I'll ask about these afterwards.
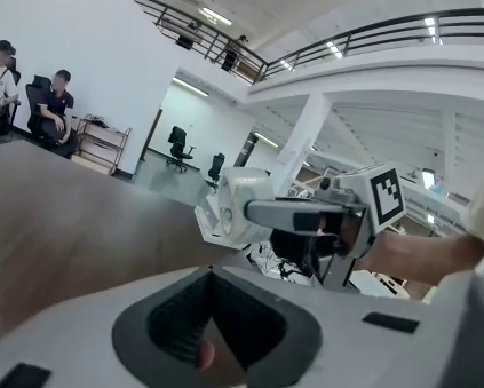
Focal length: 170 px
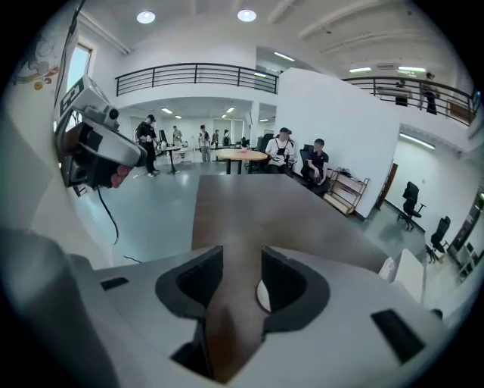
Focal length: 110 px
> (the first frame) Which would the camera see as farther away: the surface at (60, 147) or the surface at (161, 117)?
The surface at (161, 117).
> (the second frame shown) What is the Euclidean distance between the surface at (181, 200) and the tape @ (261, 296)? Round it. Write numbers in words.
Two hundred four centimetres.
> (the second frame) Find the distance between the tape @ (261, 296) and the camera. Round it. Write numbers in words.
Twenty-one centimetres.
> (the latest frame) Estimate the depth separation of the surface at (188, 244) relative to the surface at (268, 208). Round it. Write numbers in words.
Sixty-one centimetres.
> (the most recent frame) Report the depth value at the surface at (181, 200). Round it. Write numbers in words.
One hundred ninety-one centimetres.
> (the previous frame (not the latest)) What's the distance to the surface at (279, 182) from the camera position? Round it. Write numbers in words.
Two hundred fifty-six centimetres.
